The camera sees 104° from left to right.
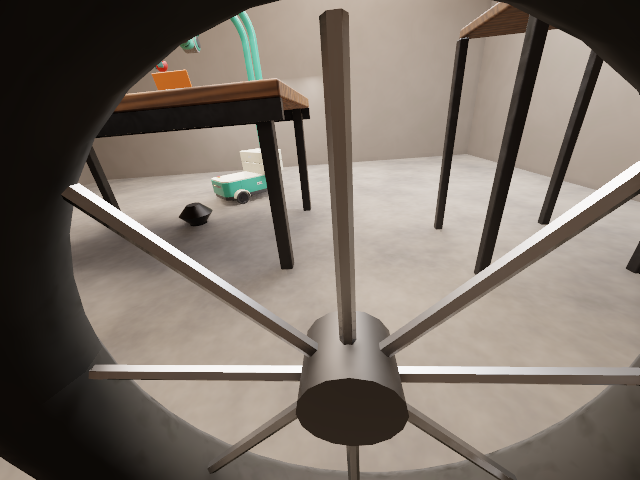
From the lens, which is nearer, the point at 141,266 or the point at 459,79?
the point at 459,79

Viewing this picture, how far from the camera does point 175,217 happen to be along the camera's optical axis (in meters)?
2.11

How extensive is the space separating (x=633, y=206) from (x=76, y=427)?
259.7cm

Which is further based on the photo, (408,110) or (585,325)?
(408,110)

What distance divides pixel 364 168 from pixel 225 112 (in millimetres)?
2721

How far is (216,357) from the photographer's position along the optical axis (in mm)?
780

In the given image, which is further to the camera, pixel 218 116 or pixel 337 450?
pixel 218 116

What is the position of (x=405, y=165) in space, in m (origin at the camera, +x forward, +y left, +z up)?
(3.370, -1.146, 0.999)

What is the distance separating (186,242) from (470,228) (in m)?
1.74

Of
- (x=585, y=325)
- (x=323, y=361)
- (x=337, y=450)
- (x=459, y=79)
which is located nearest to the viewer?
(x=323, y=361)

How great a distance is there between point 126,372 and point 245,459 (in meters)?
0.27

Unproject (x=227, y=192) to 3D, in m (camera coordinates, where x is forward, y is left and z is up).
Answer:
(2.233, 0.822, 0.422)

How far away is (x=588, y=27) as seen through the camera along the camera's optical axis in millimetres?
130

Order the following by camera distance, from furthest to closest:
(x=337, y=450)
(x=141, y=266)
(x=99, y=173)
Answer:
(x=99, y=173) → (x=141, y=266) → (x=337, y=450)

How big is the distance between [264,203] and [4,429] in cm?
209.9

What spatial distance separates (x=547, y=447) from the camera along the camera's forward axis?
32.9cm

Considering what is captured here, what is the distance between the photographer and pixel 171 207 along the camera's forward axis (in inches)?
94.53

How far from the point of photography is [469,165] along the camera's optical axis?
304.4 cm

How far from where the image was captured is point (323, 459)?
524mm

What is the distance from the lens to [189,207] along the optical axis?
1816 millimetres

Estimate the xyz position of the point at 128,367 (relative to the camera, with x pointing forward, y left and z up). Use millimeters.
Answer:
(279, 213, -142)

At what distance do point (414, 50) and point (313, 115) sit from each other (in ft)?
5.05

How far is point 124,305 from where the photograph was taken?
106.0 cm
